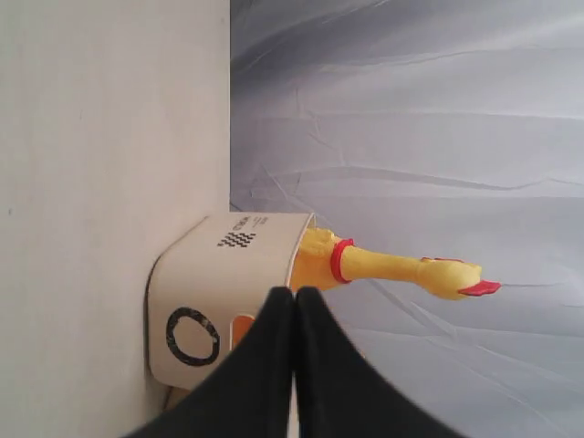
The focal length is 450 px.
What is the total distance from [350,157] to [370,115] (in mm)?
81

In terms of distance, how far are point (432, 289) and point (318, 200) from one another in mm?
401

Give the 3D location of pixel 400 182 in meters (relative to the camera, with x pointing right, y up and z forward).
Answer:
(0.194, 0.029, 0.793)

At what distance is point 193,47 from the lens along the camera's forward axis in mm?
526

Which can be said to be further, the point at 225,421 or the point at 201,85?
the point at 201,85

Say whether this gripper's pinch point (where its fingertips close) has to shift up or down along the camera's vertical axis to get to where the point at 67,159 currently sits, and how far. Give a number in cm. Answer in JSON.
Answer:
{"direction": "up", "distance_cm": 5.9}

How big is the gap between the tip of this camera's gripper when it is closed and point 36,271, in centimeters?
24.6

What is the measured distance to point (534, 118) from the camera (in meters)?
0.74

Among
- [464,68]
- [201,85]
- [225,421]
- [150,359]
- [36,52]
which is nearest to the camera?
[225,421]

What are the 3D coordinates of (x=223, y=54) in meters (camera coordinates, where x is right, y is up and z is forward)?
(-0.094, 0.201, 0.630)

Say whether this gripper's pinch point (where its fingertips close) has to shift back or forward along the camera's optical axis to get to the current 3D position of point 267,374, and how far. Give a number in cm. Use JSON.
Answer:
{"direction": "back", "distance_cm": 4.4}

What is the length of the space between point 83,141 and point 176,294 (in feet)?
0.59

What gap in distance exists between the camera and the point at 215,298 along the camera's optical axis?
1.423ft

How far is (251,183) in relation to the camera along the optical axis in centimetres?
85.5

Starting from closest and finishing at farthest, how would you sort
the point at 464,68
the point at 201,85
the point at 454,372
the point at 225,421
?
the point at 225,421 → the point at 201,85 → the point at 464,68 → the point at 454,372

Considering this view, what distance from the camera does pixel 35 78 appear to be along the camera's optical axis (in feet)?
0.93

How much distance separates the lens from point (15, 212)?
275 millimetres

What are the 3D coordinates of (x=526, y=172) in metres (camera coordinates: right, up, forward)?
(0.390, 0.044, 0.749)

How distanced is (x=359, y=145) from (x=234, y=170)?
242 millimetres

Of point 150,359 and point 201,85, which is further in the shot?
point 201,85

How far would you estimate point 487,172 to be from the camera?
76.1 centimetres

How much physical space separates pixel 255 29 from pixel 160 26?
19.83 inches

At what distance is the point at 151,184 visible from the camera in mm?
445

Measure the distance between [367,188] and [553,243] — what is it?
0.32 meters

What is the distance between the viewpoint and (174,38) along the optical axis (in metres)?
0.47

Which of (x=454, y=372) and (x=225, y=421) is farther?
(x=454, y=372)

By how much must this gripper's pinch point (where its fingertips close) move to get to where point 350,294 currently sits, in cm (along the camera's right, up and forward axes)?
(11.1, -14.7, 71.8)
